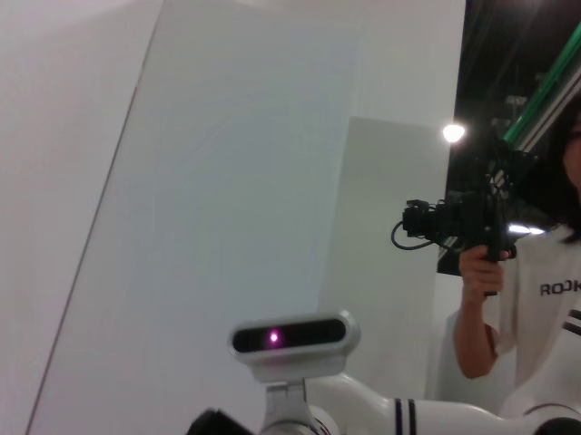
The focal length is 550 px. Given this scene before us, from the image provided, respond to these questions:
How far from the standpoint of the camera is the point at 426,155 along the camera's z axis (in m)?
1.829

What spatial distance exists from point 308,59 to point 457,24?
1.234m

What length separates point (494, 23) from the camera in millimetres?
3836

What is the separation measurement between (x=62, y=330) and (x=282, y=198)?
387 millimetres

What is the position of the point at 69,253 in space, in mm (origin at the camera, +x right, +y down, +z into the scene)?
(-312, 49, 808)

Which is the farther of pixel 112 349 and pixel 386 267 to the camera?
pixel 386 267

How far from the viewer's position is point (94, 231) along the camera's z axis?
33.77 inches

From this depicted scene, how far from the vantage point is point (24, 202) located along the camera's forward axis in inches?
26.90

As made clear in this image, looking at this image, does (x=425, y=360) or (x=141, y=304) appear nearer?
(x=141, y=304)

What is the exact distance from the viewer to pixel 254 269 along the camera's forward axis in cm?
86.6

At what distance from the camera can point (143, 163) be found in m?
0.897

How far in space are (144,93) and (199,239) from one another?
0.270m

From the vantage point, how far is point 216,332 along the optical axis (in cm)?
83.3

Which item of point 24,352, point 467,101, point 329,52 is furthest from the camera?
point 467,101

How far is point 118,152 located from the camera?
35.29 inches

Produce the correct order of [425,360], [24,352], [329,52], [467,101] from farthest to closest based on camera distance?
[467,101] → [425,360] → [329,52] → [24,352]

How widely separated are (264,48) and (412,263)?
0.955 m

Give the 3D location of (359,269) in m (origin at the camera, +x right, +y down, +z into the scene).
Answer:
(0.231, 0.153, 1.691)

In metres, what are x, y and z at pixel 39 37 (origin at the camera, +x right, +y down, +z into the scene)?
(-0.292, -0.218, 0.666)

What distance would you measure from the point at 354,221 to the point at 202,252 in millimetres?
935

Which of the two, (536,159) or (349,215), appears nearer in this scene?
(536,159)

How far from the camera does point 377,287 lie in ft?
5.506

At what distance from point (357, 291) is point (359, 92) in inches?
26.59
